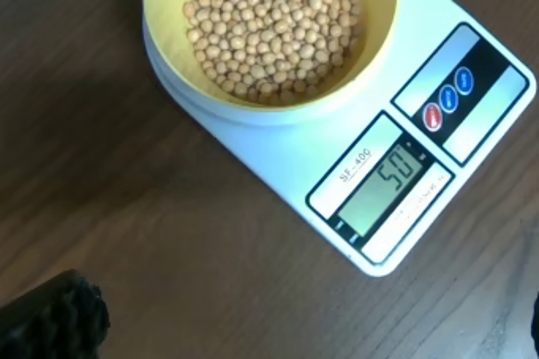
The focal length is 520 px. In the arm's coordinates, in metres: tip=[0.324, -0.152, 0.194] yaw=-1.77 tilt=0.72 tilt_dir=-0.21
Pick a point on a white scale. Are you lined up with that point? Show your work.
White scale: pixel (369, 166)
Spot straight below the gripper: (315, 272)
Error right in the image ≈ 0.029 m
Error up in the image ≈ 0.058 m
Image right, in the arm's axes = (cos(yaw), sin(yaw)) = (cos(-1.77), sin(-1.77)) = (-0.198, -0.980)
Image up, in the arm's axes = (-sin(yaw), cos(yaw)) = (0.980, -0.198)
Move = error right * image right + error up * image up = 0.029 * (-0.198, -0.980) + 0.058 * (0.980, -0.198) = (0.051, -0.040) m
Target = tip + move = (0.324, -0.152) + (0.051, -0.040) = (0.375, -0.192) m
Length of the move = sqrt(0.051^2 + (-0.040)^2) = 0.065 m
Lined up (within 0.02 m)? 0.065 >= 0.02, so no
